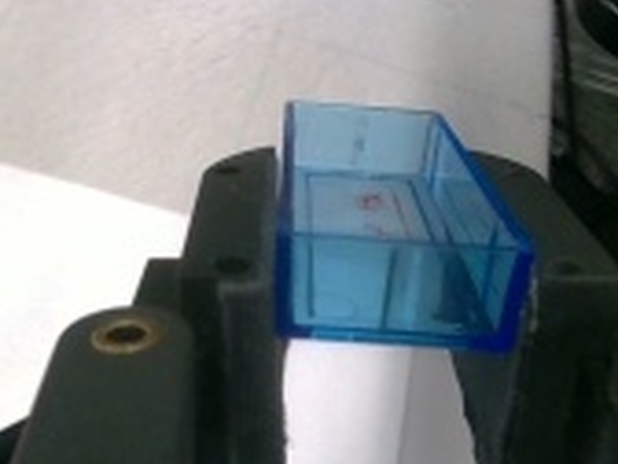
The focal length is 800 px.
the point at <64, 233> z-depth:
23 centimeters
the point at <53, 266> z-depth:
23 centimeters
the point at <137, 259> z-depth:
23 centimeters
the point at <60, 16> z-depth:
29 centimeters
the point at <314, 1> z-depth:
32 centimeters
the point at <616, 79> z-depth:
126 centimeters
